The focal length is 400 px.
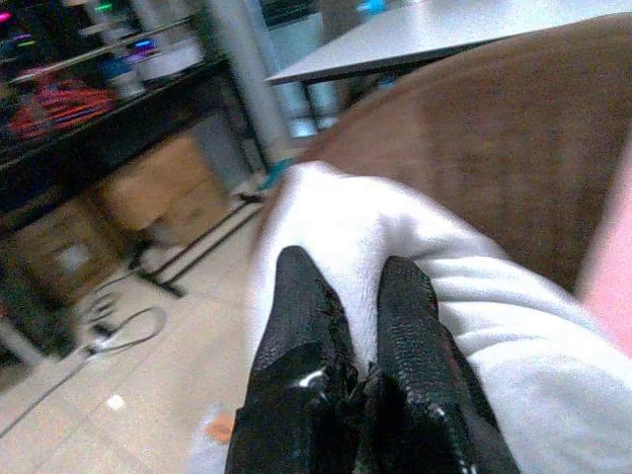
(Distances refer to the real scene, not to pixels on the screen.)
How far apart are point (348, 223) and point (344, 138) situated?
564 mm

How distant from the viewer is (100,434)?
1.143 metres

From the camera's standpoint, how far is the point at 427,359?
0.059 metres

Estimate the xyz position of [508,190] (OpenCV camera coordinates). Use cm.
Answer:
(27.5, -6.2, 57.5)

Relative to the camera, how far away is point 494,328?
0.094 m

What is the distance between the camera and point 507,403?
0.074m

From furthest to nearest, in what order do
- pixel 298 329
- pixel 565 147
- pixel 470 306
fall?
pixel 565 147, pixel 470 306, pixel 298 329

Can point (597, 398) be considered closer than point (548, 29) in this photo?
Yes

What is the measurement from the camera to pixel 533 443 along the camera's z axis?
0.071 meters

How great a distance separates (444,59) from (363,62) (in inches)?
8.38

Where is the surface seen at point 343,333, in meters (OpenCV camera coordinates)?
(0.004, 0.016, 0.064)

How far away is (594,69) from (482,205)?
0.713 feet

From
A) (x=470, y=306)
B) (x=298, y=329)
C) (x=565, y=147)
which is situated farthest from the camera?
(x=565, y=147)

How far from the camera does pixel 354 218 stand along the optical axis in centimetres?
8.9

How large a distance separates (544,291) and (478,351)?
35mm

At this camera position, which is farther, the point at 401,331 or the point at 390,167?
the point at 390,167

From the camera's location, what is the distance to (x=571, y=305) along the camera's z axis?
0.347 ft

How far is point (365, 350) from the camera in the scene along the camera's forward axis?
0.066 m

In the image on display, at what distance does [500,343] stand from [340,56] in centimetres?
93.4

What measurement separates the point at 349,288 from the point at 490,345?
4.0 centimetres

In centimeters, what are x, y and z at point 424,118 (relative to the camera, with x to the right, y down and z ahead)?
(16.4, -17.5, 61.2)

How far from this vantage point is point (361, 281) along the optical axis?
74 mm

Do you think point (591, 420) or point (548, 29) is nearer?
point (591, 420)
